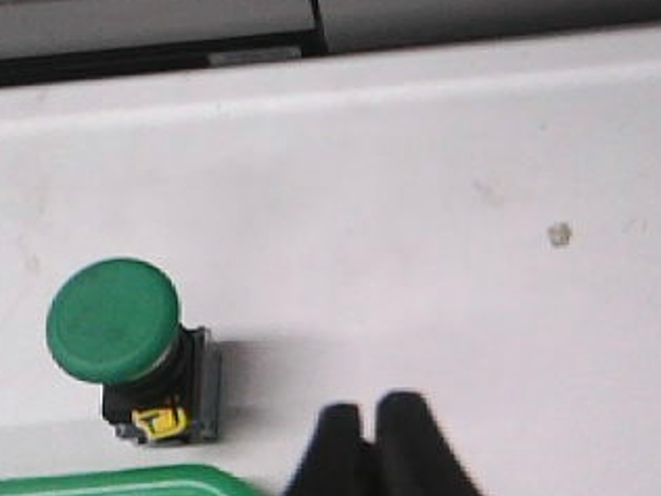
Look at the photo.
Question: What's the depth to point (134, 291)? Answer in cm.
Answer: 29.7 centimeters

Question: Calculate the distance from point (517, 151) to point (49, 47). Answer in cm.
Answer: 19.8 centimeters

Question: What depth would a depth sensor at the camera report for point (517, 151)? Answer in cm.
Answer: 39.4 centimeters

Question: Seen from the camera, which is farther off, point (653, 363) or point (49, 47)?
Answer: Point (49, 47)

